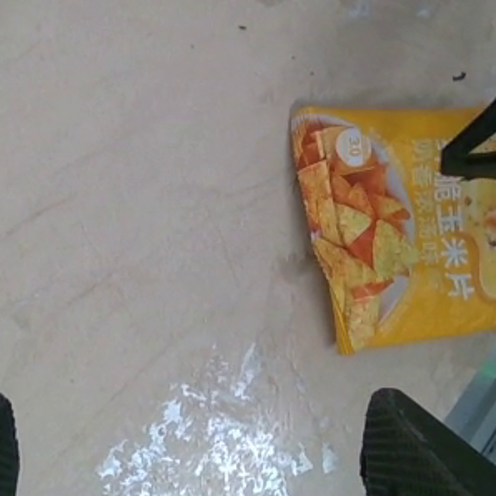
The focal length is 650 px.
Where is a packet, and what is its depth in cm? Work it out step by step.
Pixel: (426, 253)
Edges: (409, 112), (439, 336)
Apparent size = √((439 - 409)² + (336 - 112)²) = 226 px
True size ≈ 12.4 cm
Depth = focal length · true size / apparent size = 650 · 12.4 / 226 = 35.7 cm
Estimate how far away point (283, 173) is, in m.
0.355
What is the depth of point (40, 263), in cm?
31.0
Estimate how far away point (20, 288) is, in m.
0.306
